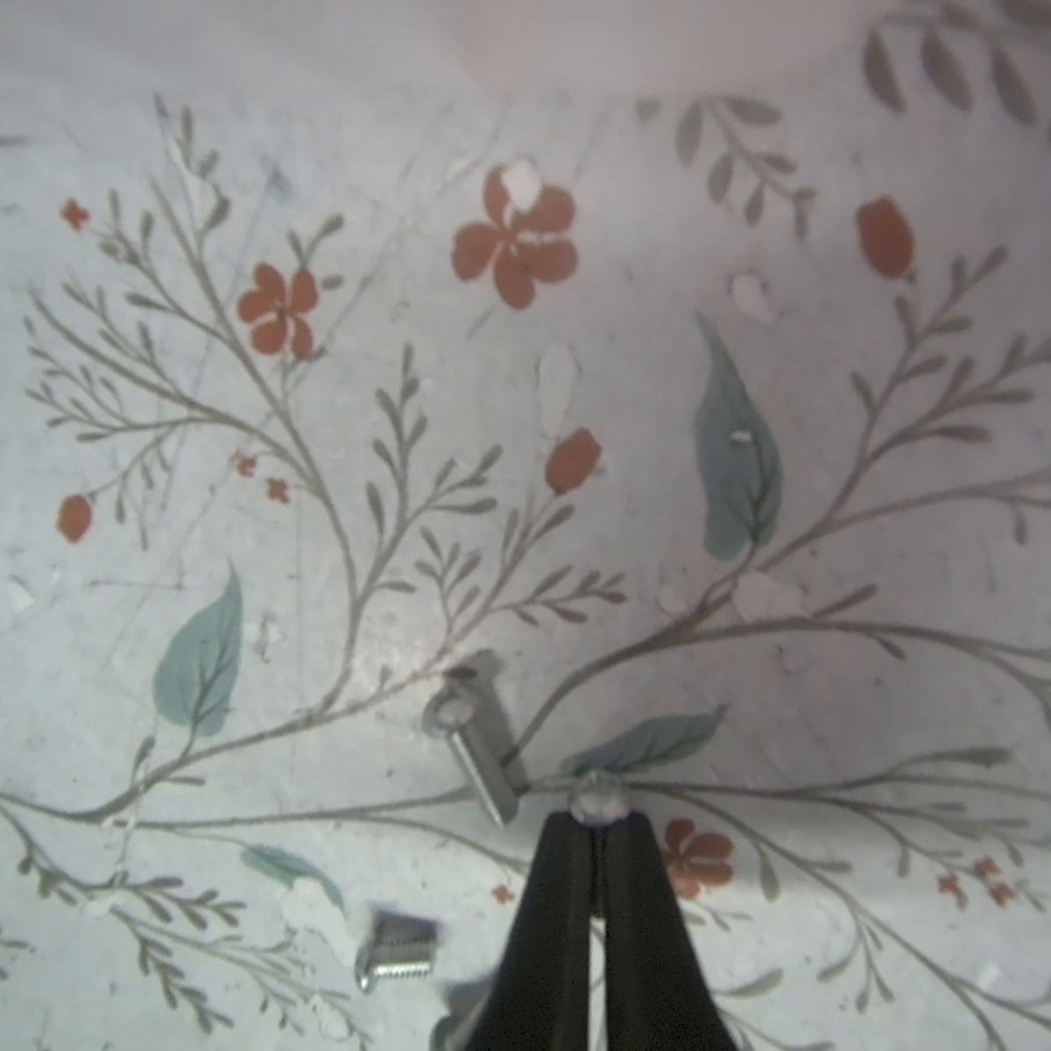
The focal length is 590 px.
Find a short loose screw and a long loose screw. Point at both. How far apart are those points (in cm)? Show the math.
Short loose screw: at (394, 948), depth: about 11.1 cm
Long loose screw: at (476, 742), depth: about 9.9 cm
Gap in the image plane: about 4.4 cm
Depth gap = 11.1 - 9.9 = 1.2 cm
Straight-line distance = sqrt(gap in the image plane^2 + depth gap^2) = sqrt(4.4^2 + 1.2^2) = 4.6 cm
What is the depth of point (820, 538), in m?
0.086
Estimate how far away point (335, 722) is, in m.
0.102
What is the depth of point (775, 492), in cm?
8.5
